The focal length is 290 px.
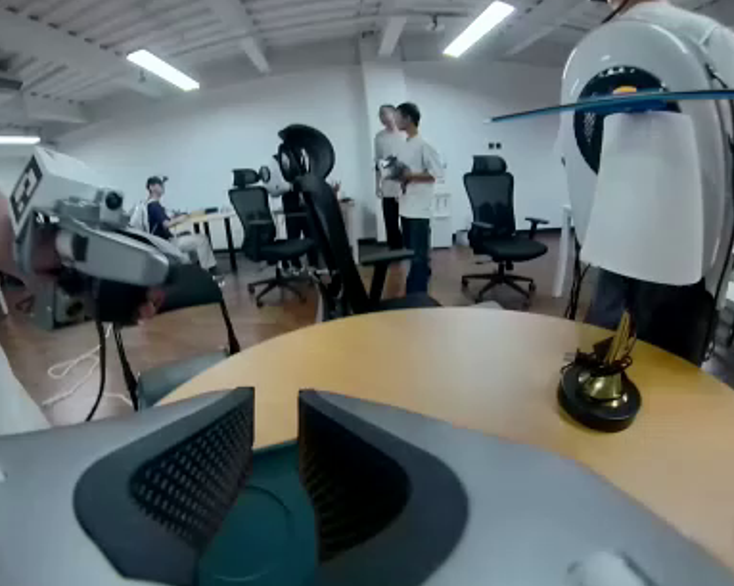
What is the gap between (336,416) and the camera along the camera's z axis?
90mm

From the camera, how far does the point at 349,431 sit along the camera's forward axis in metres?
0.084

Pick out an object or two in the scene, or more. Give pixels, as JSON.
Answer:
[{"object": "green panel", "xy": [248, 558]}]

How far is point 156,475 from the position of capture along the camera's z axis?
5.5cm

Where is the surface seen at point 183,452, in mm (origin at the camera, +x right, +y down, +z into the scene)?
(-48, 47, 65)

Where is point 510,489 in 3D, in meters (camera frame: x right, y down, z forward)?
(0.033, 0.042, 0.058)

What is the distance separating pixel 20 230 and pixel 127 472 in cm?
25.6

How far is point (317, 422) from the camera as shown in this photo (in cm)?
9.7

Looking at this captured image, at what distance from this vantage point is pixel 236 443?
94 millimetres

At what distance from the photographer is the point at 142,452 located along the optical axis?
2.11 inches

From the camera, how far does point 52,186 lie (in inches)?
5.21

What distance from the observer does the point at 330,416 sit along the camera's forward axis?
0.091 metres
